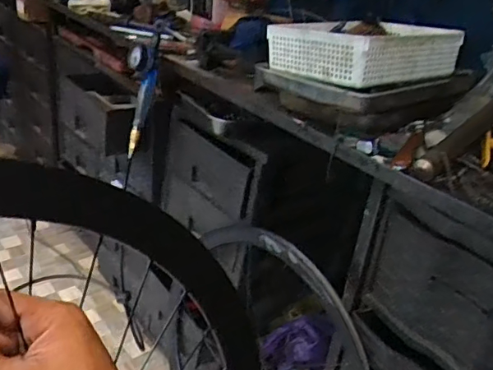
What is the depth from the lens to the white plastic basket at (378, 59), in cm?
100.9
